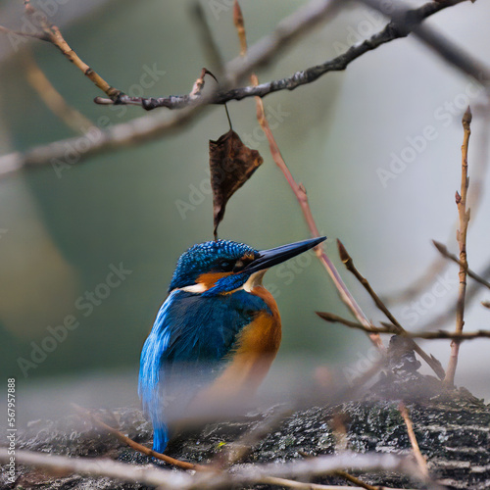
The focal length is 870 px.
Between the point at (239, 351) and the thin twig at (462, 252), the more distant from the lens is the point at (239, 351).
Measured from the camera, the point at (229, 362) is 10.0 inches away.
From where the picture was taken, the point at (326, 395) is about 8.9 inches away.
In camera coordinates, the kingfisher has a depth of 10.1 inches.
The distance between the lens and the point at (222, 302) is 10.6 inches.
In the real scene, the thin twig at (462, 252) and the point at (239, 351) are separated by 2.9 inches, point to point.
